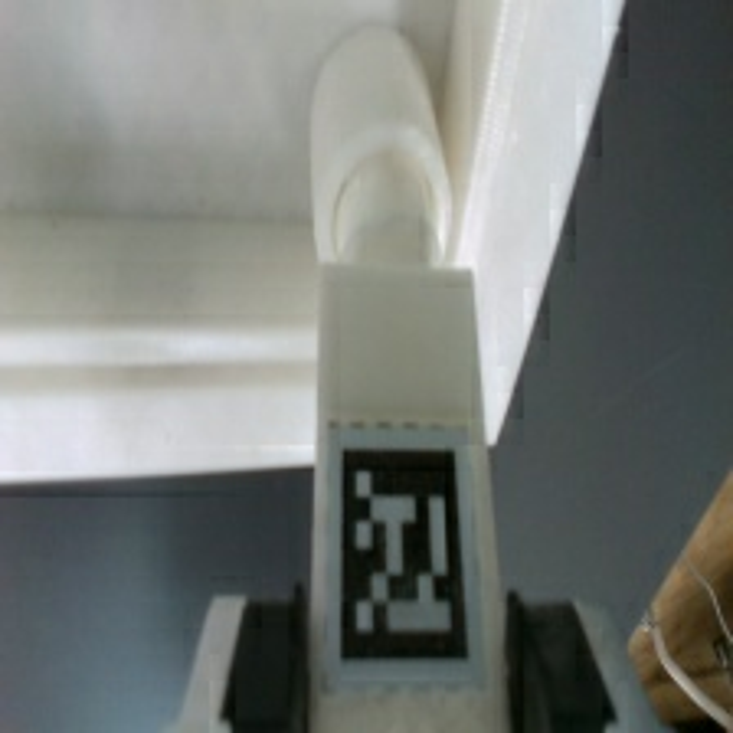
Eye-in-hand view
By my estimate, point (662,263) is 18 cm from the camera.
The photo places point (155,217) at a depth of 14 cm.
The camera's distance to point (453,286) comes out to 8 cm.
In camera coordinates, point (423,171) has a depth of 10 cm.
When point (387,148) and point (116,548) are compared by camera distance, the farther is point (116,548).
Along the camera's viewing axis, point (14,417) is 13 cm out.
